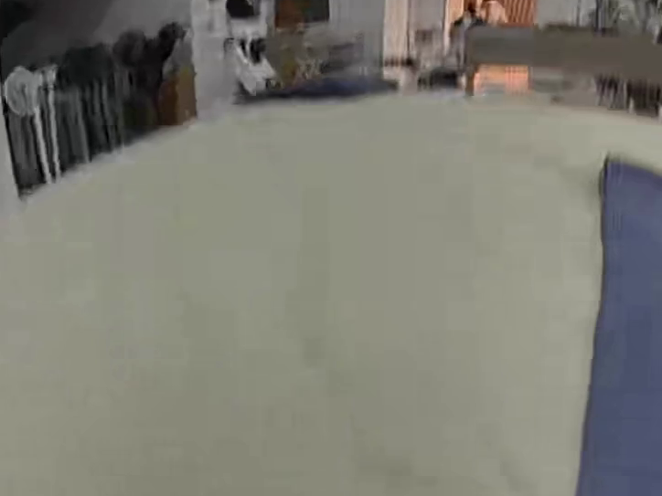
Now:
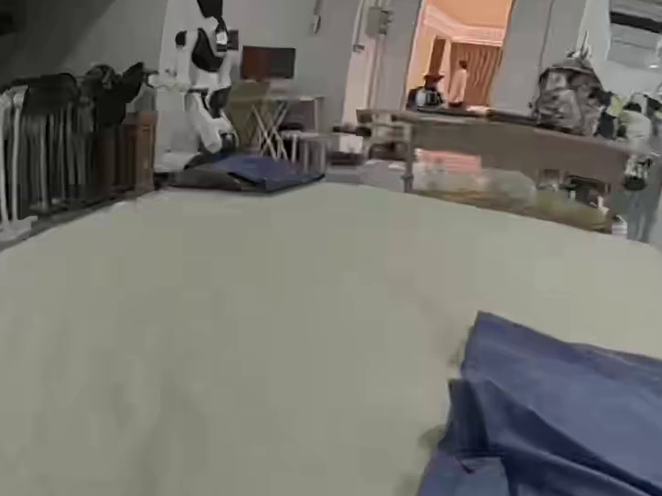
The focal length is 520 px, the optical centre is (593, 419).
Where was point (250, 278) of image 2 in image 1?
[363, 149]
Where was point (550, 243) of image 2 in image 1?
[640, 128]
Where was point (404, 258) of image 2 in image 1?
[509, 134]
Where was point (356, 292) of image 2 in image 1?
[475, 154]
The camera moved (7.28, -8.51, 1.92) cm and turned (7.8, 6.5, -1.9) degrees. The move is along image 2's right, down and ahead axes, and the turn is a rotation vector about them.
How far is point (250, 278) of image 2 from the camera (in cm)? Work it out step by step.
Match in image 1: (363, 149)
Lens distortion: too large to triangulate
Depth by eye ≈ 47.3 cm
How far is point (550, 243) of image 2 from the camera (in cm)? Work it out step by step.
Match in image 1: (640, 128)
Lens distortion: too large to triangulate
Depth by eye ≈ 85.5 cm
